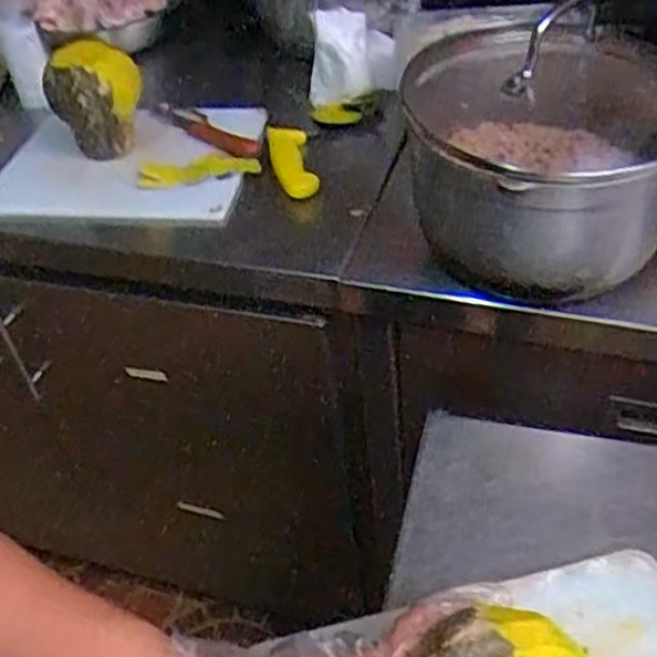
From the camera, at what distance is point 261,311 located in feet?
2.513

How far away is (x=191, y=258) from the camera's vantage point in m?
0.763

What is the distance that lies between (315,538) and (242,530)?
9.3cm

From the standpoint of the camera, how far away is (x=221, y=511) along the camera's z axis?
0.952 meters

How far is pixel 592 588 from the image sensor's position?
1.546 feet

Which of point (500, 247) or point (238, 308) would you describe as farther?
point (238, 308)

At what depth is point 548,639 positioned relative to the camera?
0.360 m

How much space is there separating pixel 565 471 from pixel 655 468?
0.058 meters

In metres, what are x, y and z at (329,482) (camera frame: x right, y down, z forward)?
(0.000, 0.169, 0.885)

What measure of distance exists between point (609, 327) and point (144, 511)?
59.6 cm

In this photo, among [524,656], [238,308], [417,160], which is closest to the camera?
[524,656]

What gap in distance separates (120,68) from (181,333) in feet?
0.901

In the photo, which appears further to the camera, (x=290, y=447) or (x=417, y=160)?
(x=290, y=447)

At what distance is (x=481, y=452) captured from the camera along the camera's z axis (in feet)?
1.862

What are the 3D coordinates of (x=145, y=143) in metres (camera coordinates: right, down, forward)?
(-0.201, -0.203, 0.871)

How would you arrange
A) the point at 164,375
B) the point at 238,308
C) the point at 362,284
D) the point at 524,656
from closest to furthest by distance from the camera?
1. the point at 524,656
2. the point at 362,284
3. the point at 238,308
4. the point at 164,375

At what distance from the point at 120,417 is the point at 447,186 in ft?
1.650

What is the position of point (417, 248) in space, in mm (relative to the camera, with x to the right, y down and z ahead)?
(77, -70, 692)

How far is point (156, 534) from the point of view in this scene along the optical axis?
0.974 meters

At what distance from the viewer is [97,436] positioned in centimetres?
93.7

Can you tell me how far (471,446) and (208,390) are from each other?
379mm

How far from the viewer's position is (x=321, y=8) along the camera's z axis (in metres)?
0.879

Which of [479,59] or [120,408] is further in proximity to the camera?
[120,408]
